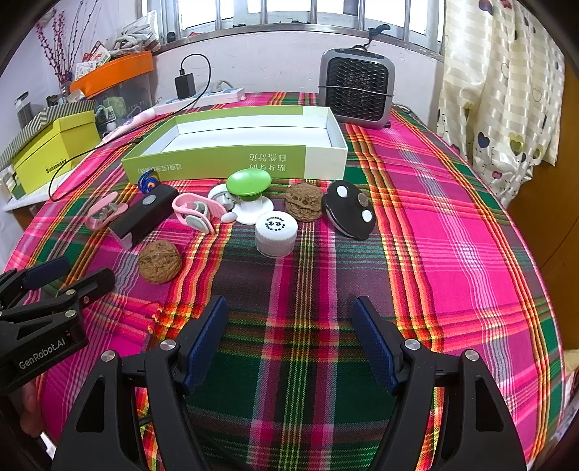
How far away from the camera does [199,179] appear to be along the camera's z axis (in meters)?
0.206

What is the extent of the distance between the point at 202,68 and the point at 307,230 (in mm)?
675

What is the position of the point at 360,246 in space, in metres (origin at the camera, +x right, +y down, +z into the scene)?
(0.051, 0.002, 0.151)

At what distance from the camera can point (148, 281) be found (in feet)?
0.425

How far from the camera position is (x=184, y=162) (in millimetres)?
190

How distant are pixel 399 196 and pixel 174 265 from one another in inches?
7.75

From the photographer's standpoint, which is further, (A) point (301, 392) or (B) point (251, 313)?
(B) point (251, 313)

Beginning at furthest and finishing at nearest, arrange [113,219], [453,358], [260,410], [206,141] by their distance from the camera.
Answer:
[206,141], [113,219], [260,410], [453,358]

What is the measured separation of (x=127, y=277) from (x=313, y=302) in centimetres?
13.2

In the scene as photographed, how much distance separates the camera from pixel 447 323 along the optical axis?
0.354 ft

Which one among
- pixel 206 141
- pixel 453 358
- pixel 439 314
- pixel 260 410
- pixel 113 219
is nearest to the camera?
pixel 453 358

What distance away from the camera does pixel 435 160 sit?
25.5 cm

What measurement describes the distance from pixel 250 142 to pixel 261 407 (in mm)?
273

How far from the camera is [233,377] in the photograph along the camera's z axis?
0.095 meters

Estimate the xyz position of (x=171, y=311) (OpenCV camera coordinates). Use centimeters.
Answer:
(-7.0, 4.1, 11.7)

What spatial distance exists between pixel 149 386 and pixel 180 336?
3.0 cm

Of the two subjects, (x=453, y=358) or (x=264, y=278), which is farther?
(x=264, y=278)

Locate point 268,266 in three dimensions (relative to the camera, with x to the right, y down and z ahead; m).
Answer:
(-0.012, 0.015, 0.140)

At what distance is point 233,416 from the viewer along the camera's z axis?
3.18 inches

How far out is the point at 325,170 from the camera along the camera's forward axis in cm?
19.4

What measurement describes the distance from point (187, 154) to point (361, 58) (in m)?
0.274

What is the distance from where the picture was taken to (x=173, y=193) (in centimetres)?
16.4

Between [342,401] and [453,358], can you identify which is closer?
[453,358]
